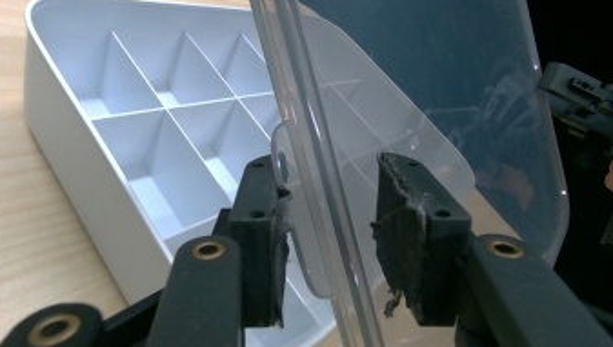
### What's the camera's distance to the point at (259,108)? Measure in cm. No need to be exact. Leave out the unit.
31

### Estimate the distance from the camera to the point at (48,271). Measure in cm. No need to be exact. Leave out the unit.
20

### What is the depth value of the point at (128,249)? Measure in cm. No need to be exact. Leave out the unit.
19

